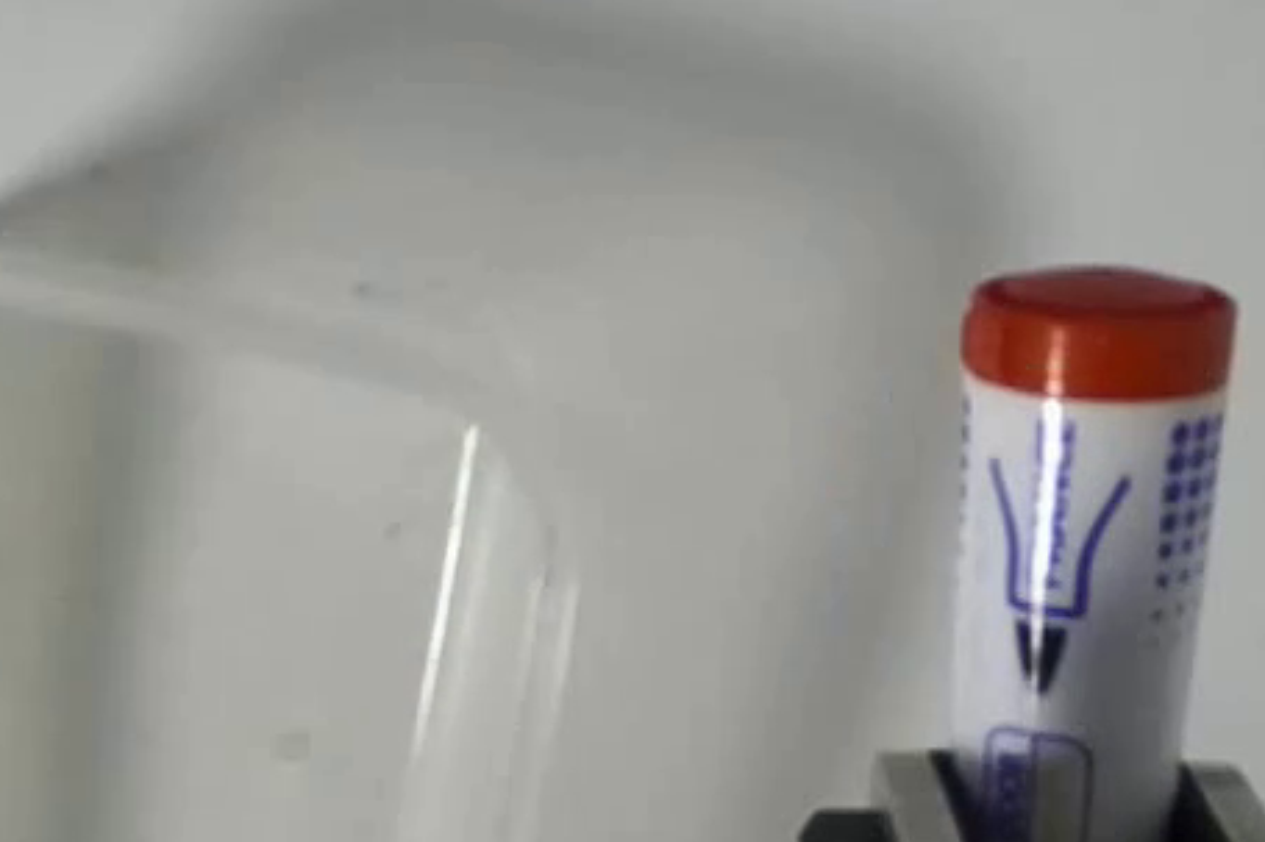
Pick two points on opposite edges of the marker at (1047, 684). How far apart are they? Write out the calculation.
Real span ≈ 1.9 cm
Edge pixels: (949, 674), (1184, 699)
Span in pixels = √((1184 - 949)² + (699 - 674)²) = 236 px
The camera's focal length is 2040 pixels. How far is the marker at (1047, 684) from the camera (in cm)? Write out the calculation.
Distance from the camera = focal length · real span / span in pixels = 2040 · 1.9 / 236 = 16.4 cm
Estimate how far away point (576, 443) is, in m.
0.295
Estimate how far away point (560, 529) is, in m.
0.301
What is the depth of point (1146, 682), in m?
0.160
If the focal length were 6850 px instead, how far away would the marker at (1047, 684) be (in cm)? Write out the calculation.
Distance from the camera = focal length · real span / span in pixels = 6850 · 1.9 / 236 = 55.1 cm
